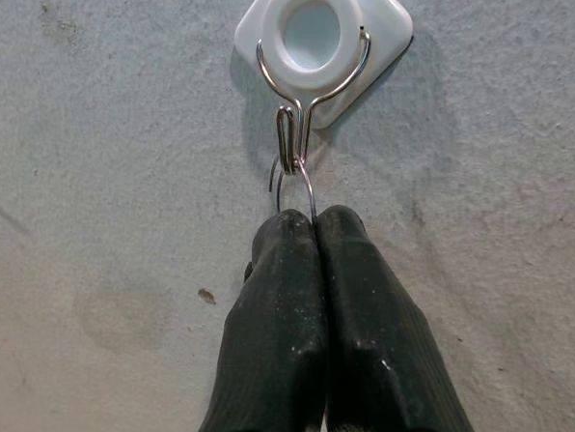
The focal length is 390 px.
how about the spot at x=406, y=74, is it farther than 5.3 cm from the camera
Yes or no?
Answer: Yes
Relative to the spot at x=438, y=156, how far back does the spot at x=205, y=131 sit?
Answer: 2.7 cm
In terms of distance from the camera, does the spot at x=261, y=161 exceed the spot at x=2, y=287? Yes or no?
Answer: No
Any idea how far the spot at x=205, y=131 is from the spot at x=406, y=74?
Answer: 7.0 cm
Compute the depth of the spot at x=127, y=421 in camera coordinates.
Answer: 21.4 cm
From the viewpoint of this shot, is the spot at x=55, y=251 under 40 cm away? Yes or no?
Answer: Yes
